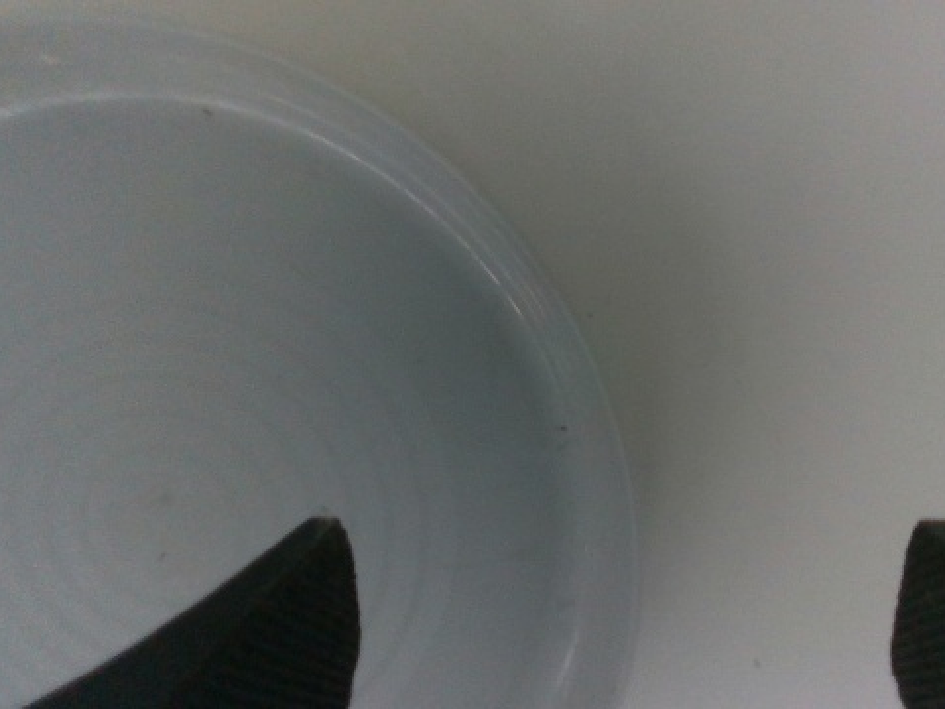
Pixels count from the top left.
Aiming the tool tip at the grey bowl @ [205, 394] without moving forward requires 0.080 meters to the left and 0.002 meters up.
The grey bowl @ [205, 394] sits 0.176 meters from the camera.
